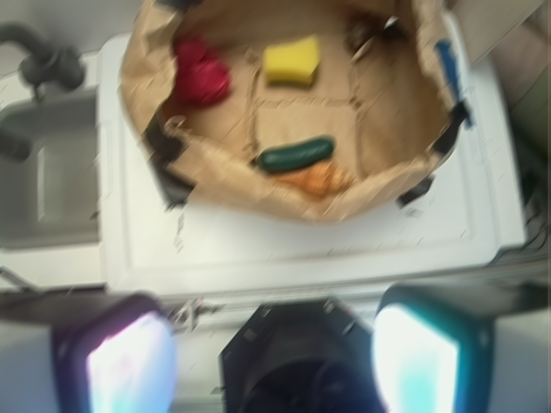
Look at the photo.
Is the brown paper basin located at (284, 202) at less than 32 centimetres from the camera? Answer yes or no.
yes
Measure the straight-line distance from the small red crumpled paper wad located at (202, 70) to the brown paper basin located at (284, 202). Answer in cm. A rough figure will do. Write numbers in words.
seventeen centimetres
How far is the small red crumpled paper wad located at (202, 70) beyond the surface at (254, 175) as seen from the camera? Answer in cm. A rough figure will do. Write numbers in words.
nine centimetres
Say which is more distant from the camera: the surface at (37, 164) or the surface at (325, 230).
the surface at (37, 164)
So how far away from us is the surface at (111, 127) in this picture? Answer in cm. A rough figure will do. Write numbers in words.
thirty centimetres
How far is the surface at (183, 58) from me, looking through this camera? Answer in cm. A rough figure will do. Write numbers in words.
twenty-six centimetres
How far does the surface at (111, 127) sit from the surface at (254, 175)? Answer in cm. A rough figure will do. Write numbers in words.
twenty-two centimetres
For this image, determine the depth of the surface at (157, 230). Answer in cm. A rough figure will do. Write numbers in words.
twenty-nine centimetres
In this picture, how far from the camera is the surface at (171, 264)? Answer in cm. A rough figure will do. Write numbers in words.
twenty-nine centimetres
